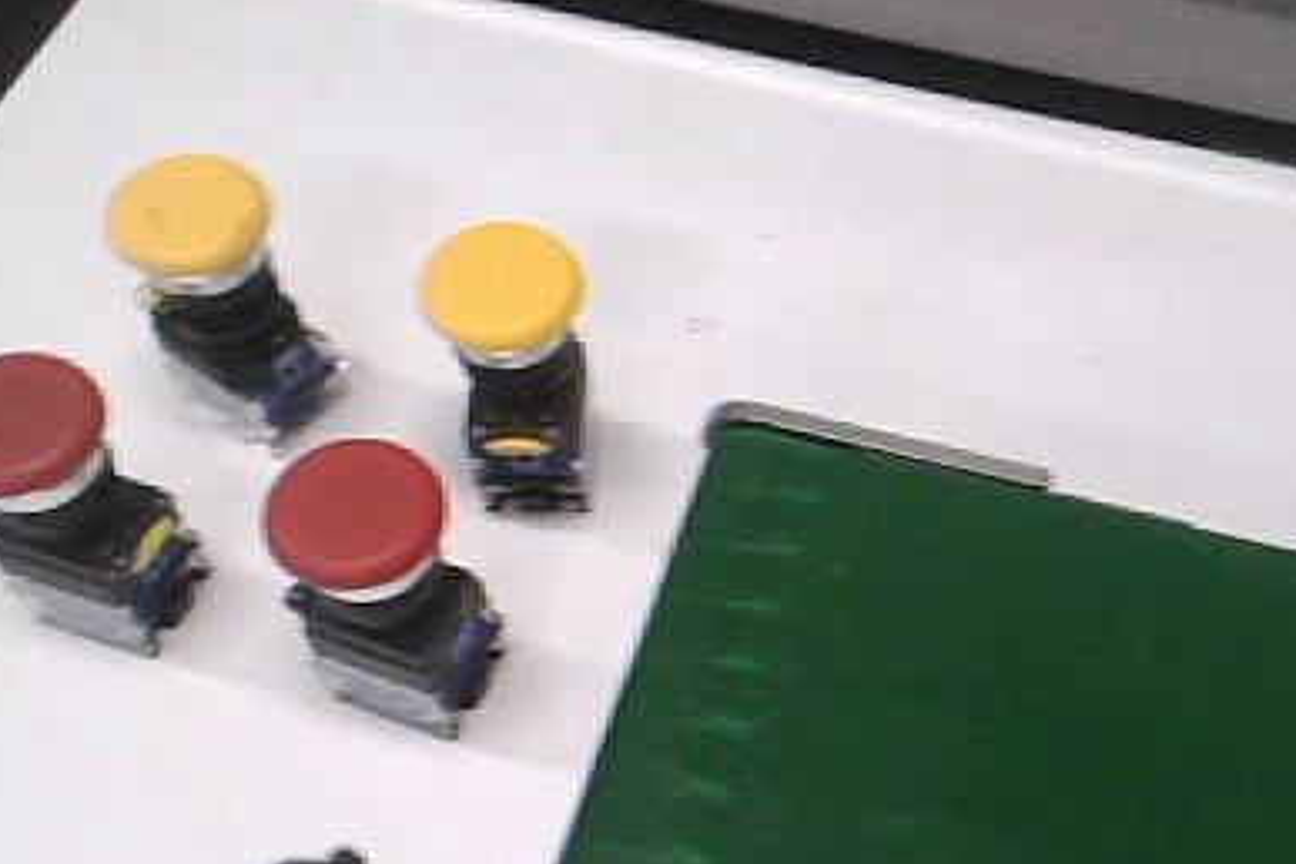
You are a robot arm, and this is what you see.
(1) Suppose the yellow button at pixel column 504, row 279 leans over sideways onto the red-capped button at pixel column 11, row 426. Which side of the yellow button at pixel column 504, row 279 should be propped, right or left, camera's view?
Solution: left
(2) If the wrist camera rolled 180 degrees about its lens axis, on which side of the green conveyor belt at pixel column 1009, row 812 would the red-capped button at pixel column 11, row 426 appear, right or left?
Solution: right
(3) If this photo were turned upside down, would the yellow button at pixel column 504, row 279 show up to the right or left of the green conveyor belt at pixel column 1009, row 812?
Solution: right
